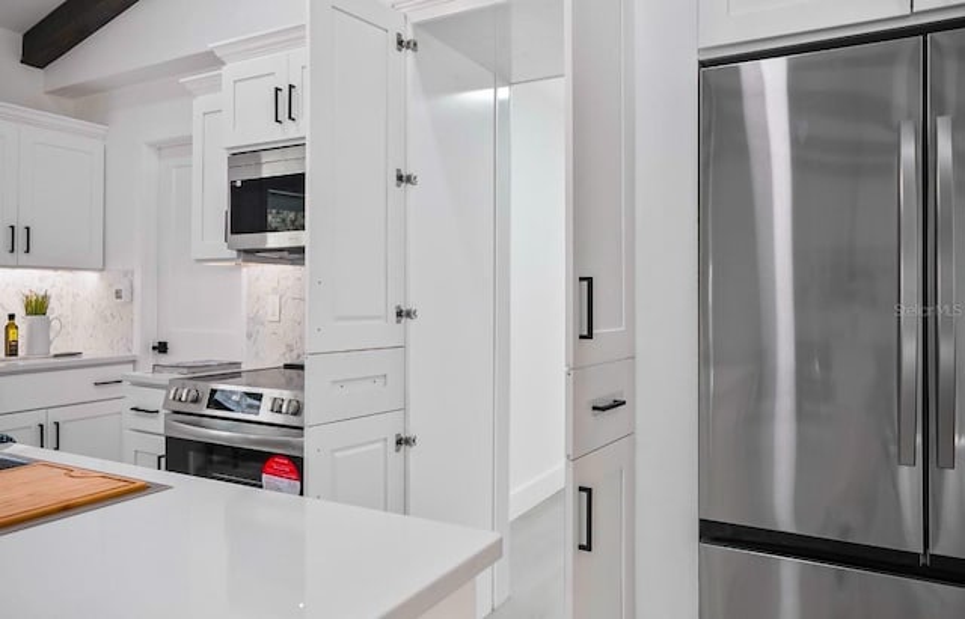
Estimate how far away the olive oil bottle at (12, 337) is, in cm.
416.4
